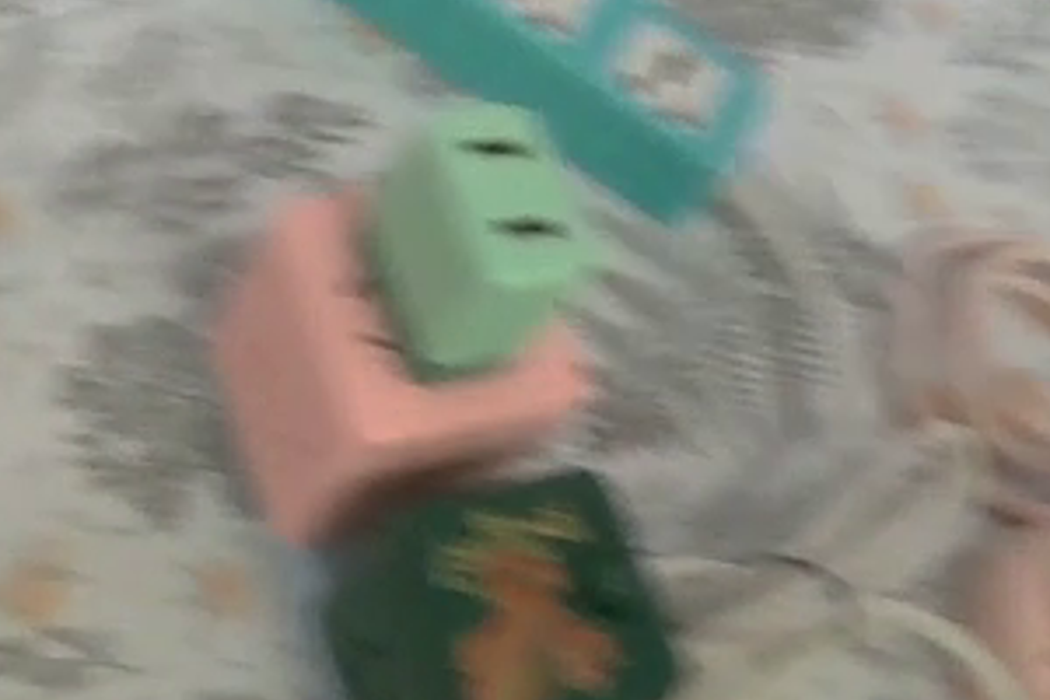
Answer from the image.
With respect to the picture, does the teal power strip head down or up to reach the dark green cube socket? Return JSON. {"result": "down"}
Using the dark green cube socket as the baseline, is the teal power strip closer to the camera or farther from it? Return JSON. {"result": "farther"}
vertically in the picture, does the pink cube at (344,362) go down or up to reach the dark green cube socket? Return JSON. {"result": "down"}
If a person carried the mint-green adapter to the teal power strip, would they be moving it farther from the camera or closer to the camera? Return JSON. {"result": "farther"}
Is the mint-green adapter too wide to fit between gripper fingers opened all the way to 20mm? Return JSON. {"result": true}
Going from the mint-green adapter at (484,236) to the pink cube at (344,362), what are the camera-frame left/right, up/down and forward/back distances? Report lengths in millimeters. Count right and up and forward as positive. Return JSON. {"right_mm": -28, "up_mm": -21, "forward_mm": 30}
Which way, left or right, should the teal power strip be dragged across the image to reach the pink cube at (344,362)? Return JSON. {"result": "left"}
